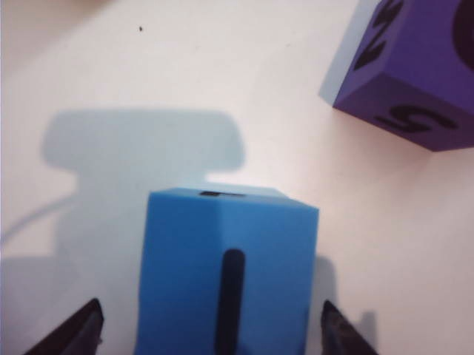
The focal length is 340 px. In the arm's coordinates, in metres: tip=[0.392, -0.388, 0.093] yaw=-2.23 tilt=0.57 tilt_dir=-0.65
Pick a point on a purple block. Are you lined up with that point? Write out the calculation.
Purple block: at (409, 83)
Going straight down, the gripper lands at: (210, 312)
Gap right in the image: about 0.056 m
Gap up in the image: about 0.067 m
Image right, in the arm's axes = (cos(yaw), sin(yaw)) = (cos(-2.23), sin(-2.23)) = (-0.612, -0.790)
Image up, in the arm's axes = (-sin(yaw), cos(yaw)) = (0.790, -0.612)
Move = gap right * image right + gap up * image up = 0.056 * (-0.612, -0.790) + 0.067 * (0.790, -0.612) = (0.019, -0.085) m
New position = tip + move = (0.392, -0.388) + (0.019, -0.085) = (0.411, -0.473) m
Distance to move = sqrt(0.019^2 + (-0.085)^2) = 0.087 m
Lined up (within 0.02 m)? 0.087 >= 0.02, so no
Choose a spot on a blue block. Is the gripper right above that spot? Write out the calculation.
Blue block: at (227, 262)
Going straight down, the gripper lands at: (210, 312)
Gap right in the image: about 0.004 m
Gap up in the image: about 0.014 m
Image right, in the arm's axes = (cos(yaw), sin(yaw)) = (cos(-2.23), sin(-2.23)) = (-0.612, -0.790)
Image up, in the arm's axes = (-sin(yaw), cos(yaw)) = (0.790, -0.612)
Move = gap right * image right + gap up * image up = 0.004 * (-0.612, -0.790) + 0.014 * (0.790, -0.612) = (0.009, -0.012) m
New position = tip + move = (0.392, -0.388) + (0.009, -0.012) = (0.401, -0.400) m
Distance to move = sqrt(0.009^2 + (-0.012)^2) = 0.015 m
Lined up (within 0.02 m)? 0.015 < 0.02, so yes
